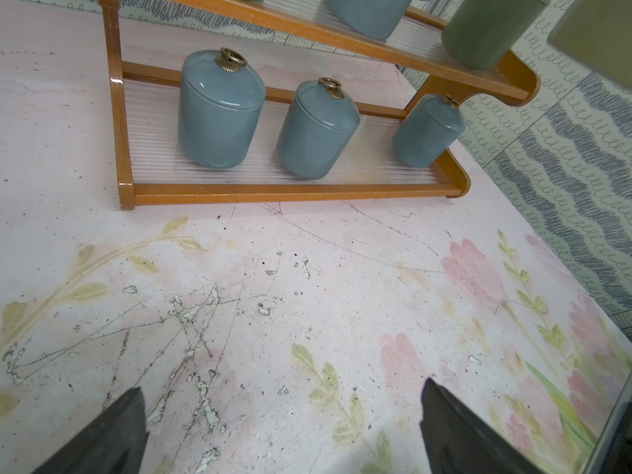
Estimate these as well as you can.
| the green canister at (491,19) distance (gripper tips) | 16.0 inches. |
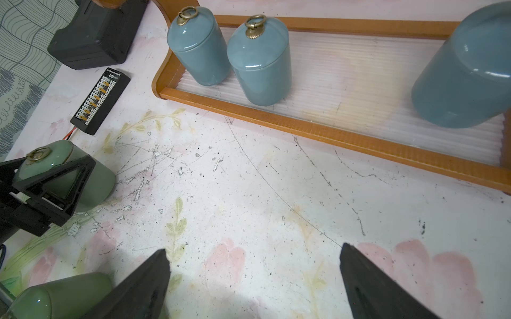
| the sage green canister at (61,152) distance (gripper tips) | 12.7 inches. |
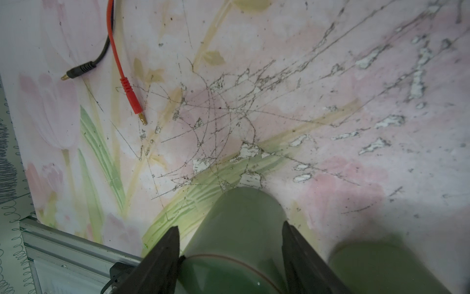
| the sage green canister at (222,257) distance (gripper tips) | 0.6 inches. |
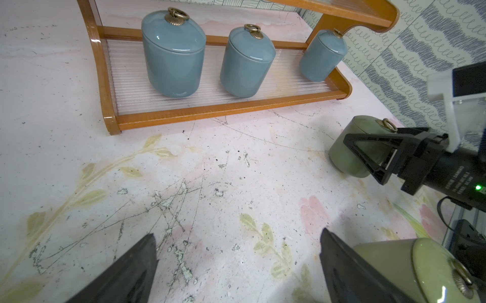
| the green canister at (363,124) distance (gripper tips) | 10.7 inches. |
